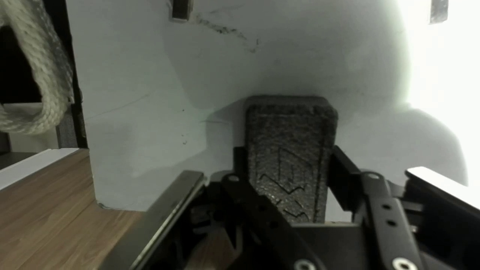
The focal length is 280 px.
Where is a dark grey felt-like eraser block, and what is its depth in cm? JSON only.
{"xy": [290, 122], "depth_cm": 15.2}
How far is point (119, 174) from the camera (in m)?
0.20
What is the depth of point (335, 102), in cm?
17.1
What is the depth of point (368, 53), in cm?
16.2
